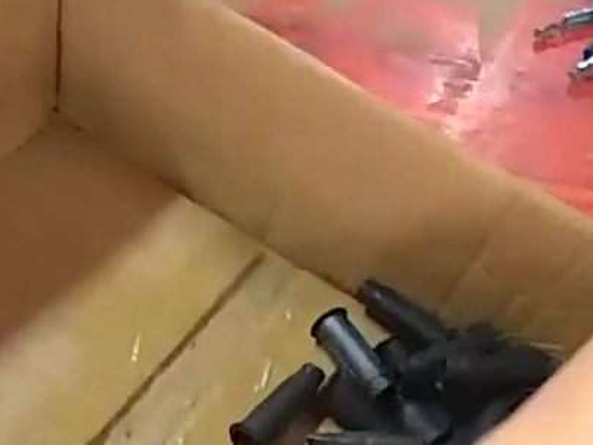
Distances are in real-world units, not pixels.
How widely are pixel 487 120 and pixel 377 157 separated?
0.387 meters

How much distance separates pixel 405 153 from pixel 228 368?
164 mm

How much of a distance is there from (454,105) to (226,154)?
0.384m

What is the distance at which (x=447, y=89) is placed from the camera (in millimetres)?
873

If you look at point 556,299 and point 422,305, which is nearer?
point 556,299

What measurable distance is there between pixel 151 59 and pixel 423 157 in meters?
0.174

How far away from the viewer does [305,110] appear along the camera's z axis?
1.507ft

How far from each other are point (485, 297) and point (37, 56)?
0.984ft

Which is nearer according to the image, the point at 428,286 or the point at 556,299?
the point at 556,299

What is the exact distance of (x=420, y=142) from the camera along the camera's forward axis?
1.418 feet

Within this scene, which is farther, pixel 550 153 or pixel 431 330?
pixel 550 153

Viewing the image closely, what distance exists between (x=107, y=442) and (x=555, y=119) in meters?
0.551

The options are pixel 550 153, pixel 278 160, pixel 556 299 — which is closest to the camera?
pixel 556 299

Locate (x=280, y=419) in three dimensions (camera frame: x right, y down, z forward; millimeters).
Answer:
(-9, 107, 457)

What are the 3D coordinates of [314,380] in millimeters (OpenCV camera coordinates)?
(10, 89, 470)

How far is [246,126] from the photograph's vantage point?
1.607 feet

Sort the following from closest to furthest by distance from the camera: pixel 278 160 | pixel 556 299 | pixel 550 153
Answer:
pixel 556 299
pixel 278 160
pixel 550 153

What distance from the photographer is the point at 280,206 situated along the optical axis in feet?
1.703

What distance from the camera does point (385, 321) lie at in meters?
0.510

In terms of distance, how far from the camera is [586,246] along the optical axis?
1.374 ft

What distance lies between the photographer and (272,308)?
519 mm

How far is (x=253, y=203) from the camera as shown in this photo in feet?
1.736

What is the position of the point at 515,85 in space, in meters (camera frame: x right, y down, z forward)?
(0.229, -0.144, 0.866)
